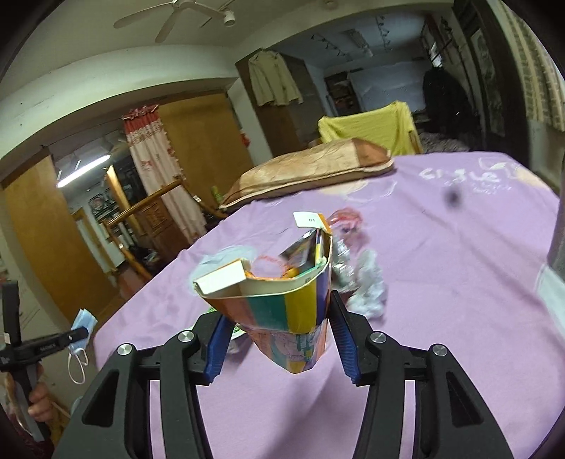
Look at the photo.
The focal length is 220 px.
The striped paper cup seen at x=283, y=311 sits 8 cm from the camera.
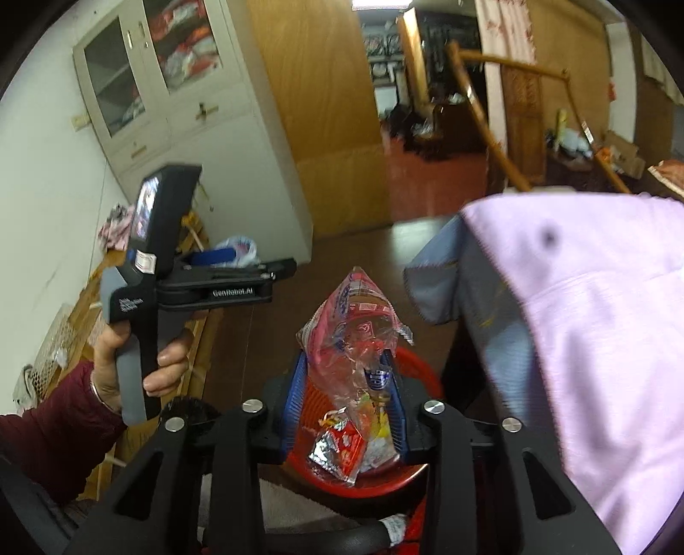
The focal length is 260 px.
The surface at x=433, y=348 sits 95 cm from the camera.
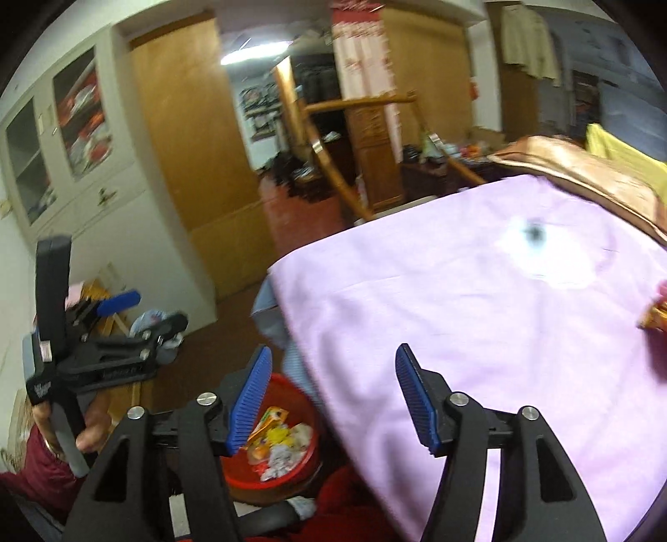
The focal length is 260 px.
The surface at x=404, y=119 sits 165 cm from the camera.
